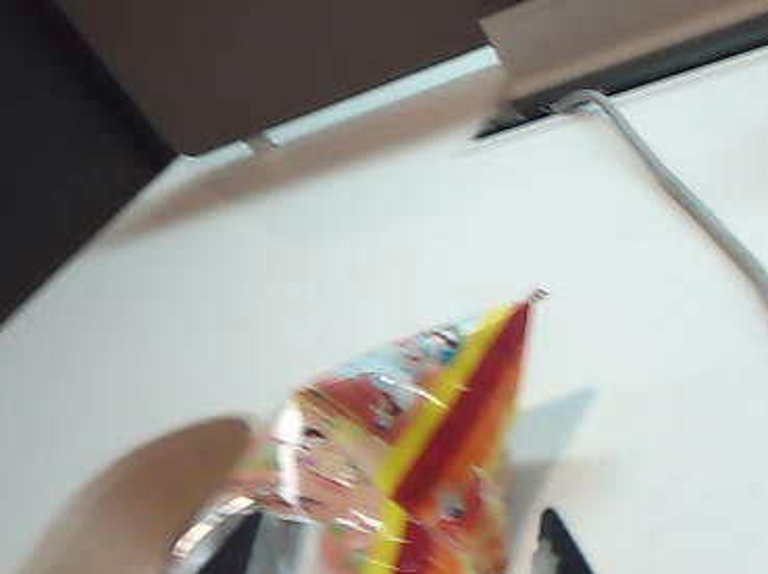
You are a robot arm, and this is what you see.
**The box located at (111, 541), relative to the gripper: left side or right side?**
Left, judging by the image.

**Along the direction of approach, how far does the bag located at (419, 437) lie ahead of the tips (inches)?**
Still 6.3 inches.

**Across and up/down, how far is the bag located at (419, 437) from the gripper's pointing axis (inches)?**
You'd move 0.8 inches to the left and 6.4 inches down.

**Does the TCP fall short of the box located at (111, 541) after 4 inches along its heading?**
Yes.

